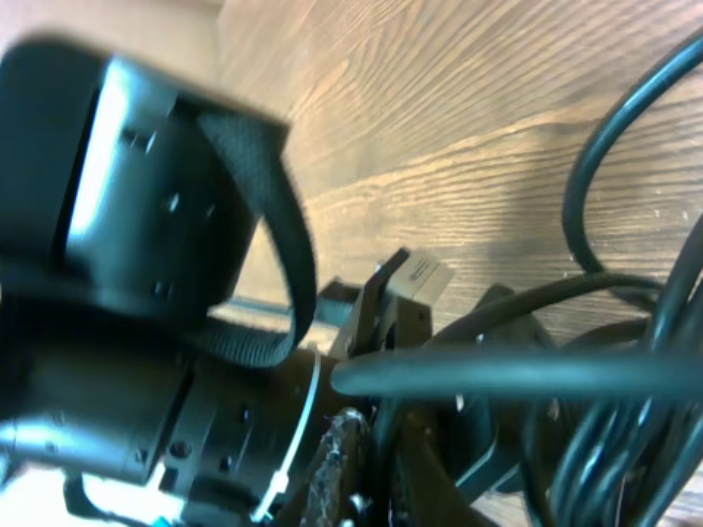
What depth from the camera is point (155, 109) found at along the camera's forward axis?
10.5 cm

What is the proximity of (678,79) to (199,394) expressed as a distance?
0.232 metres

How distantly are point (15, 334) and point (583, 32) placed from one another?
0.906 ft

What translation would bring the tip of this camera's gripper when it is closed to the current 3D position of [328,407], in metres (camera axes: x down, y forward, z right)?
(0.009, 0.051, -0.014)

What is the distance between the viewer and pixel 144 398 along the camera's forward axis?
135mm

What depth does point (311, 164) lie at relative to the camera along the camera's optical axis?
1.833 feet

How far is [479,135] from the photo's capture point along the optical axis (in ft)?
1.032

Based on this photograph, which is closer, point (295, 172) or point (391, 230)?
point (391, 230)

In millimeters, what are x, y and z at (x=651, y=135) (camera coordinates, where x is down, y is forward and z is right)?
(-61, 214, 143)

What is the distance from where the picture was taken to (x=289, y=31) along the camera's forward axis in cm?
58.5

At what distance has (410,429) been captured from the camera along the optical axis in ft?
0.270

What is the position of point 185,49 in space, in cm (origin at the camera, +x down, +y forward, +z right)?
(-37.8, 85.6, -29.1)

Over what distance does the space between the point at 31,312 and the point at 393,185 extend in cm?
31.4

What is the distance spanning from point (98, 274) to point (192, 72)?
2.785 ft

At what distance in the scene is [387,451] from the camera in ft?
0.250

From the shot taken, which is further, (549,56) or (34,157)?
(549,56)

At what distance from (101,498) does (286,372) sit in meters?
0.076

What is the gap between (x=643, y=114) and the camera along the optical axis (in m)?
0.216

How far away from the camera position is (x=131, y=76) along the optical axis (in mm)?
104

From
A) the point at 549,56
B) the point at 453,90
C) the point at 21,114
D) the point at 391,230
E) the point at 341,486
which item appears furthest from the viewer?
the point at 391,230

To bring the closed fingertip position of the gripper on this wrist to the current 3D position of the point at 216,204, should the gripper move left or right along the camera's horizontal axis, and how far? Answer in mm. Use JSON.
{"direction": "left", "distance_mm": 40}

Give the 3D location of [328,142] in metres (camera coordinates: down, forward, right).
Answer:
(-0.130, 0.515, -0.023)

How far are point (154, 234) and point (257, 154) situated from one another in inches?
1.20

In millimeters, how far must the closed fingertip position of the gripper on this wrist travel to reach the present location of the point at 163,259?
68

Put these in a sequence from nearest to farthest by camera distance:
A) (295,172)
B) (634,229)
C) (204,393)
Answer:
(204,393), (634,229), (295,172)

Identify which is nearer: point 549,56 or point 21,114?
point 21,114

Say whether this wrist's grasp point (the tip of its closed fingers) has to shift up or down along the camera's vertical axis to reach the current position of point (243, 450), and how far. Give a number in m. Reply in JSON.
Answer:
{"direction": "down", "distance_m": 0.019}
